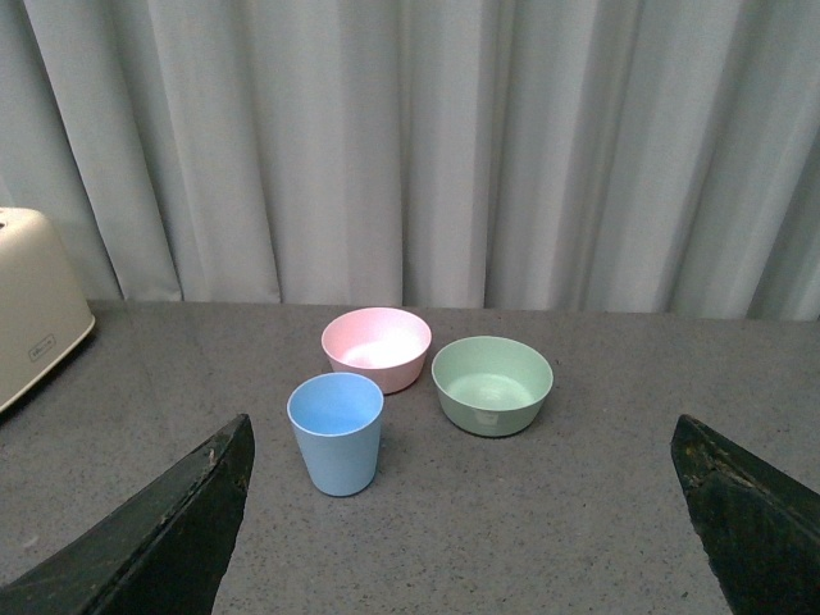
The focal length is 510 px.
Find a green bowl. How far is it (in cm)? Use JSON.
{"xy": [493, 381], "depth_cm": 55.3}
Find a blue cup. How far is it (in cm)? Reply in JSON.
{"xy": [335, 409], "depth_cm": 45.2}
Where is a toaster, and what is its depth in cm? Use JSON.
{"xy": [46, 319], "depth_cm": 55.5}
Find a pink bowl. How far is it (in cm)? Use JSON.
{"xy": [379, 345], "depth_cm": 61.0}
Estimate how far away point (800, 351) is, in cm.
62.4
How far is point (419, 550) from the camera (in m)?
0.387
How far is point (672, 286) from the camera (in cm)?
71.7
